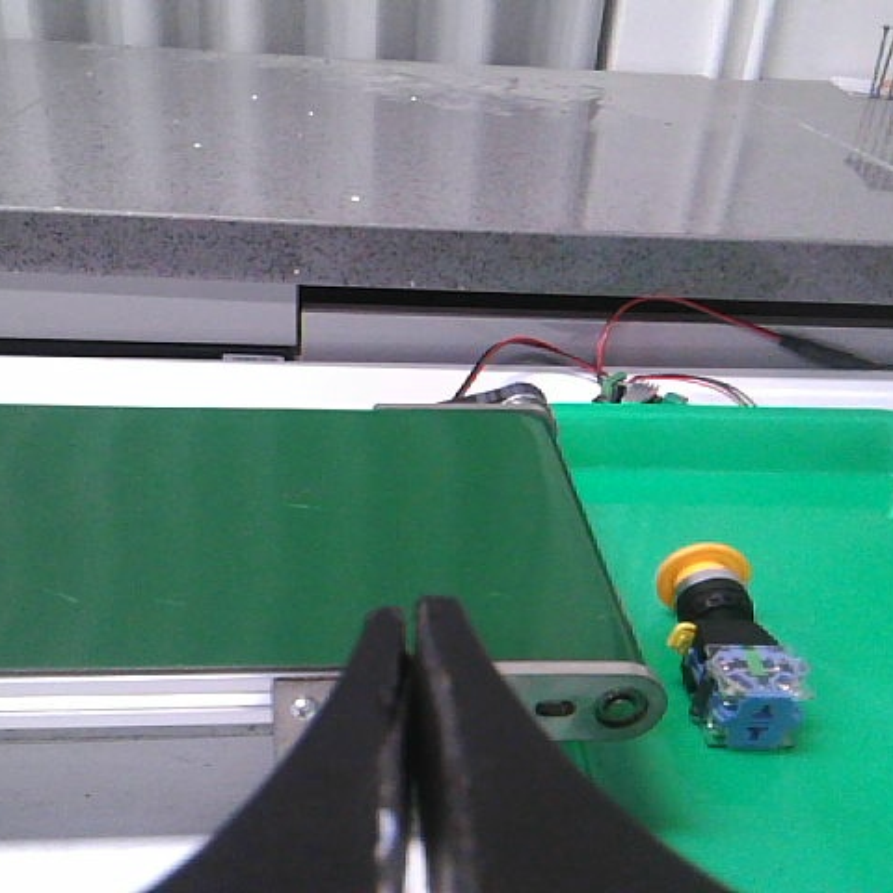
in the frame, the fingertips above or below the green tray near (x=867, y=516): below
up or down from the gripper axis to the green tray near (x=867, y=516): down
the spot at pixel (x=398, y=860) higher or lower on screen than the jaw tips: lower
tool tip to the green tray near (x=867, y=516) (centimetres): 37.1
